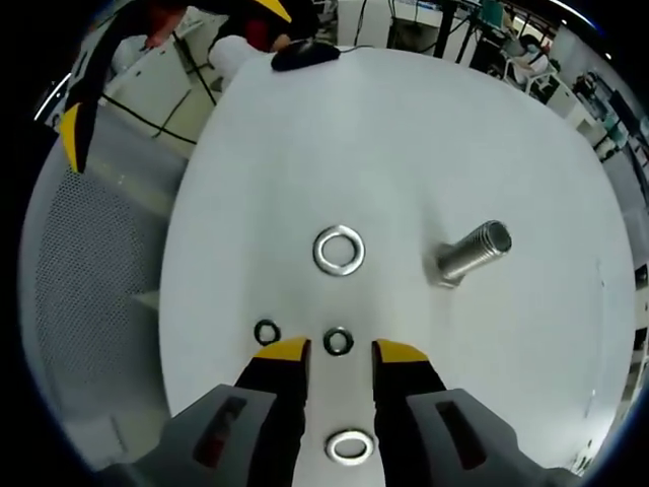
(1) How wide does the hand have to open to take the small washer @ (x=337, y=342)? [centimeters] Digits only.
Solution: 1.9
